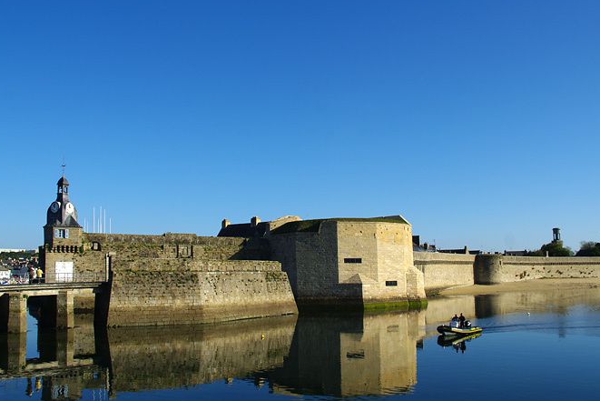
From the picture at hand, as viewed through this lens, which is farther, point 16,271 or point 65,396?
point 16,271

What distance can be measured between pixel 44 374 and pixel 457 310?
30.9 meters

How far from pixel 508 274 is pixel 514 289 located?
7537 mm

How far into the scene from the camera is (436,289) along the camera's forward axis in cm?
6131

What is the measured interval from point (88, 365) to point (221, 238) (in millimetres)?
22548

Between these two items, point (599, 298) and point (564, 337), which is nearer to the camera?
point (564, 337)

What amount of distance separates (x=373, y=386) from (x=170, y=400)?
6349 millimetres

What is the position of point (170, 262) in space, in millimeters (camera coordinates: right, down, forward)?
(-7749, 3693, 34627)

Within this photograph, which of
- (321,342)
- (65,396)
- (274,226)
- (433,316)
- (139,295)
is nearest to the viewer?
(65,396)

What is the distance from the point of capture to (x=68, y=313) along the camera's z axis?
1239 inches

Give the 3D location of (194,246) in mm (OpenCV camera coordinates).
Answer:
(-7648, 3372, 42163)

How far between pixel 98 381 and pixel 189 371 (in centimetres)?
315

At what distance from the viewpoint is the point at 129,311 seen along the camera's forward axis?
31.8m

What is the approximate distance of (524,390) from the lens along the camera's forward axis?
17623 millimetres

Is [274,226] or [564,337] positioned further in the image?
[274,226]

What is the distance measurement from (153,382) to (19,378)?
4.89m

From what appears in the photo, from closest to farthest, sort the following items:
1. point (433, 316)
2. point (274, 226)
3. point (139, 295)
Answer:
1. point (139, 295)
2. point (433, 316)
3. point (274, 226)

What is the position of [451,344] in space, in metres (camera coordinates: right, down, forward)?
(7.04, 6.67, 27.16)

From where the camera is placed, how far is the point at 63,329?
3125 centimetres

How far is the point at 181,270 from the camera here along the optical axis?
3436cm

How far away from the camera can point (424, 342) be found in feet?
90.6

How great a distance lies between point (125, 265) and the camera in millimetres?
33149

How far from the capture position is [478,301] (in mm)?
52622
